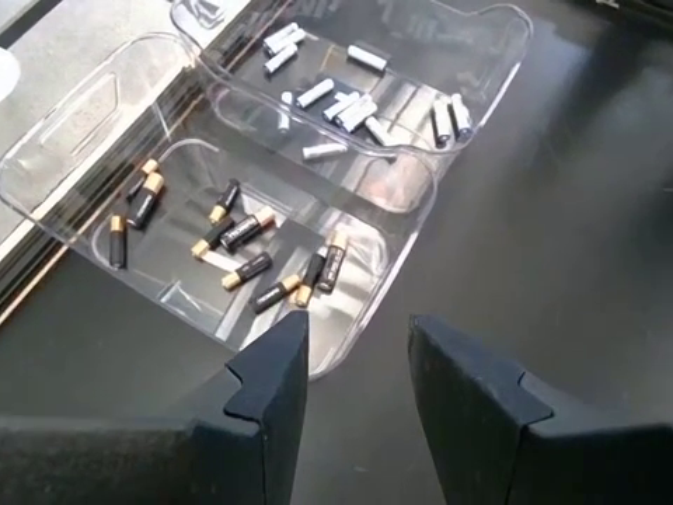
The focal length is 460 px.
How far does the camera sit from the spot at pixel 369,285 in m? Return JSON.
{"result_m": 0.375}

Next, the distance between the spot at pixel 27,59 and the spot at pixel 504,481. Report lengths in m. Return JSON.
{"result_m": 2.048}

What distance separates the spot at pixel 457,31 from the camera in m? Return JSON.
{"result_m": 0.500}

